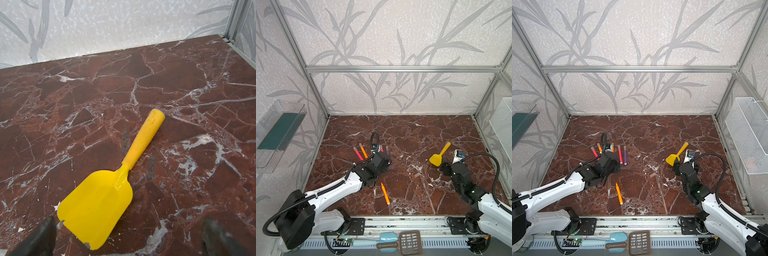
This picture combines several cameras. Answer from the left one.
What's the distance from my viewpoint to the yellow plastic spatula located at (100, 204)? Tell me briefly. 21.6cm or so.
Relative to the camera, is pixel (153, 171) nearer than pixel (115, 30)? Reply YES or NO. YES
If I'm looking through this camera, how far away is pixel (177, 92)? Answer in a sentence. It's roughly 35.1cm from the lens.
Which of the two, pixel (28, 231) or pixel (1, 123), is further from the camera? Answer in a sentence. Pixel (1, 123) sits farther back.
